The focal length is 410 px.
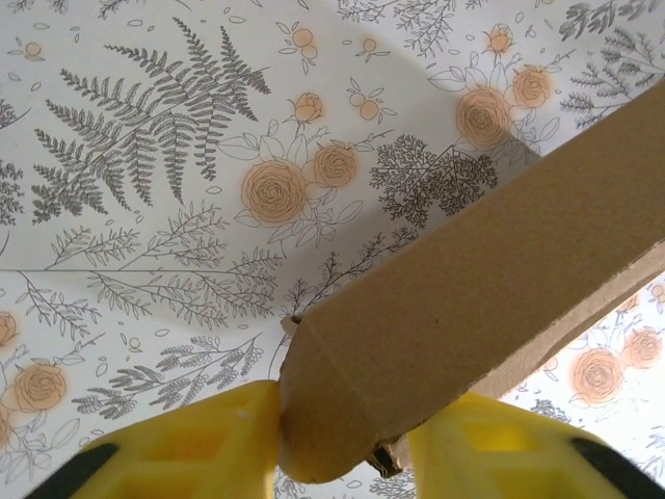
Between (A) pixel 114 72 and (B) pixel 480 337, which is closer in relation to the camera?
(B) pixel 480 337

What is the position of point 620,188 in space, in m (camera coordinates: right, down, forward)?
(0.069, -0.015, 0.096)

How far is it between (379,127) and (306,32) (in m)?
0.07

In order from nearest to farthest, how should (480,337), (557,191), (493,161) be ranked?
(480,337) < (557,191) < (493,161)

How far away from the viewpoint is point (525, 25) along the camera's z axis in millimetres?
274

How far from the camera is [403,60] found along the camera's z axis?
262 millimetres

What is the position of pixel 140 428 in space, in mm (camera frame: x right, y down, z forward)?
(-34, 31, 70)

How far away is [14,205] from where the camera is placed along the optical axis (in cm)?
22.9

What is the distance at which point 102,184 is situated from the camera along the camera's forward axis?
23.6 centimetres

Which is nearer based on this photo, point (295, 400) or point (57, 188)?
point (295, 400)

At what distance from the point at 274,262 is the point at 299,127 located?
8.5cm

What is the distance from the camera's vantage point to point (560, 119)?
0.907 feet

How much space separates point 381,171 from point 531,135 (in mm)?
108

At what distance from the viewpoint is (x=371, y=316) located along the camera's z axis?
3.28 inches

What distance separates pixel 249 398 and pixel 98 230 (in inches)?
7.91

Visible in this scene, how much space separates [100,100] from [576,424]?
14.57 inches

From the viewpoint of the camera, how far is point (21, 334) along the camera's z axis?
229 mm

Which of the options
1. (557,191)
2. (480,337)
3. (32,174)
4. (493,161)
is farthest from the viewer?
(493,161)

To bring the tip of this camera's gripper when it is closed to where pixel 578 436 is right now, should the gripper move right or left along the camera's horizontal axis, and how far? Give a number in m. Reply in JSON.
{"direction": "right", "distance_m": 0.037}

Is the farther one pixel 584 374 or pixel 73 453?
pixel 584 374

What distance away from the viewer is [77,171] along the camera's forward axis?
23.4cm

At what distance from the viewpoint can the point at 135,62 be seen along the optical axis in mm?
239

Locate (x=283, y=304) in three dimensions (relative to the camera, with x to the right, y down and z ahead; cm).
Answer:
(-3.2, 3.3, 24.9)

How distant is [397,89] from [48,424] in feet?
0.95

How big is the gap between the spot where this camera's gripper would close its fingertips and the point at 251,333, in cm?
16.2

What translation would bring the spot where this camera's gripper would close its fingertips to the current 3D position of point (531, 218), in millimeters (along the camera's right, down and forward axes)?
(44, -42, 0)

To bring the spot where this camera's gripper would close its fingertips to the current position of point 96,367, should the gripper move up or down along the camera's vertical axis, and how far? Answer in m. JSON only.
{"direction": "down", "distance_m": 0.034}
